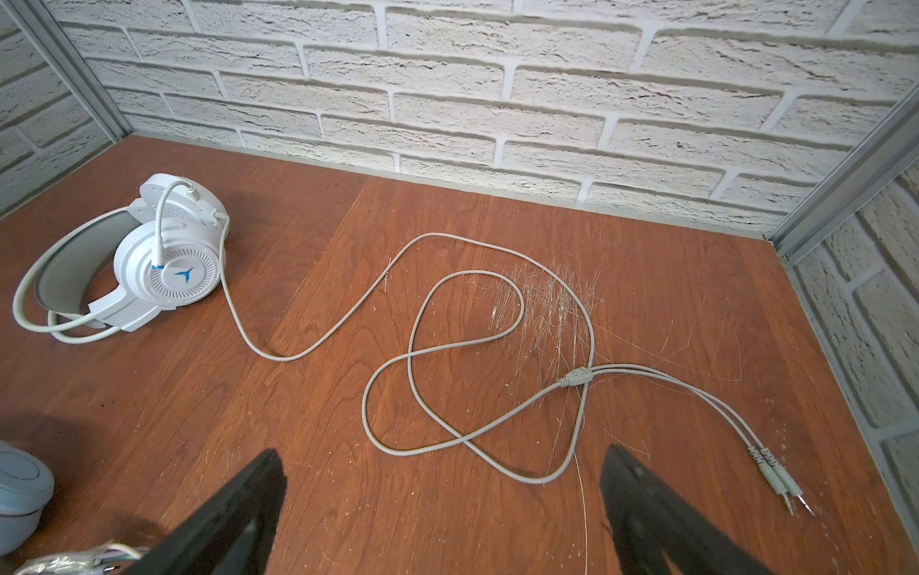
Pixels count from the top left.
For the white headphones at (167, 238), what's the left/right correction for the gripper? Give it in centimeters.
Left by 28.0 centimeters.
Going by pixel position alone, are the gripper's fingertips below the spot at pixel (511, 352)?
Yes.
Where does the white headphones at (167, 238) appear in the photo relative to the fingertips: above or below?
Above.
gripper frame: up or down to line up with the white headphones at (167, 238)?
Down.
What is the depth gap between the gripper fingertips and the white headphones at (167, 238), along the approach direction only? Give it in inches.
10.2 inches.
